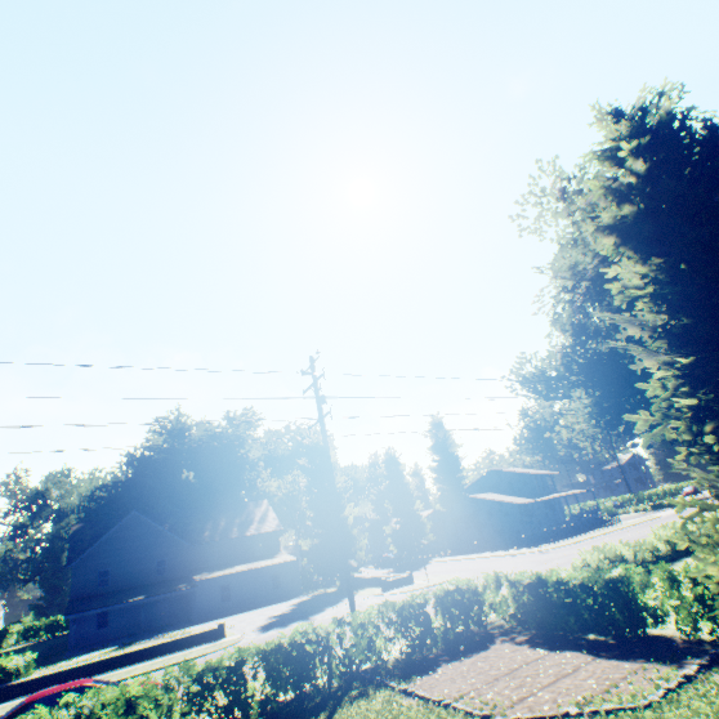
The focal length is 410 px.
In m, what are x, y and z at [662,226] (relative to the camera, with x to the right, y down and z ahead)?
(6.10, -2.64, 8.49)

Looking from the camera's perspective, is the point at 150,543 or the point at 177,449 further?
the point at 177,449

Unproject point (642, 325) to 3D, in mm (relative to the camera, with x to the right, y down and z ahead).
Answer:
(6173, -702, 9095)

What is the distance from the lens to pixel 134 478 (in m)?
56.8

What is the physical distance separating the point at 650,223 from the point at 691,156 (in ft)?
4.77

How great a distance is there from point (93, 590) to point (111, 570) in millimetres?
2073

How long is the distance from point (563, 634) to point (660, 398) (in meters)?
9.20

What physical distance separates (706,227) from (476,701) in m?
11.3

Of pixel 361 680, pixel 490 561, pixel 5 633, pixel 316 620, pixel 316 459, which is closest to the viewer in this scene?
pixel 361 680

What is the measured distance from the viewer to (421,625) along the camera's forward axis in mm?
13751

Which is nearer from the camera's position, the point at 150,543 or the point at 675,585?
the point at 675,585

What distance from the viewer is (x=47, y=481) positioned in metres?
74.4

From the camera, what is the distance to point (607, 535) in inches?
1497

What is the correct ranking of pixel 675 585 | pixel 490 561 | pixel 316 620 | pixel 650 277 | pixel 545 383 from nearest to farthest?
pixel 650 277
pixel 675 585
pixel 316 620
pixel 545 383
pixel 490 561

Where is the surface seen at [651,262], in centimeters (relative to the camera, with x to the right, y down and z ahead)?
(582, -190, 838)

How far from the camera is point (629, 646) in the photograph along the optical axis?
10785mm

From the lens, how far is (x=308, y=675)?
11.5 m

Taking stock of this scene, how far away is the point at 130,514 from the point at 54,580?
49.3 m

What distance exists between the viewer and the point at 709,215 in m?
8.20

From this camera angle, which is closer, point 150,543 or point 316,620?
point 316,620

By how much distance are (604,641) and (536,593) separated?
2330 millimetres

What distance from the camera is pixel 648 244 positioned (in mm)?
8969

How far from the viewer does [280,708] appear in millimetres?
10779
